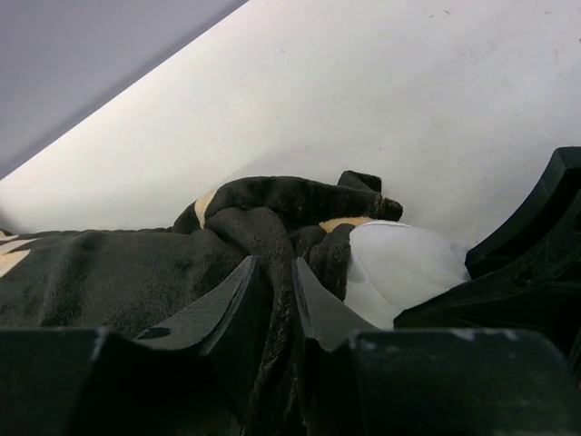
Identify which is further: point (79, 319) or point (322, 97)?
point (322, 97)

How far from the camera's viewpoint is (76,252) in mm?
256

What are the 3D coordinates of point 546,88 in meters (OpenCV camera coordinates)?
(0.275, -0.142, 0.376)

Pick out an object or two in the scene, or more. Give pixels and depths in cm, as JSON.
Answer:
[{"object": "black flowered pillowcase", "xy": [109, 272], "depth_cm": 24.7}]

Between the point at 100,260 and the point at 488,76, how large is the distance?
425 millimetres

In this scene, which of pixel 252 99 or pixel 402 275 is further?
pixel 252 99

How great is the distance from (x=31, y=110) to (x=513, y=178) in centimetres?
57.5

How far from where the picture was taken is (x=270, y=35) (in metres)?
0.451

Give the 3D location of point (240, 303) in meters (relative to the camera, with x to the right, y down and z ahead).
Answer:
(-0.014, 0.023, 0.100)

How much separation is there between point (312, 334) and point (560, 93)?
0.442 m

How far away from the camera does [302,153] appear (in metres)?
0.420

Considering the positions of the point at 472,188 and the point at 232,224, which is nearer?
the point at 232,224

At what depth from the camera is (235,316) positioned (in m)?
0.092

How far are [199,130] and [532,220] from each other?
1.267ft

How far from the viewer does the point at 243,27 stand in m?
0.461

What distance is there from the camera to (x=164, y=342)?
66 mm

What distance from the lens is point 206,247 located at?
0.245 m

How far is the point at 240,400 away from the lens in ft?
0.336
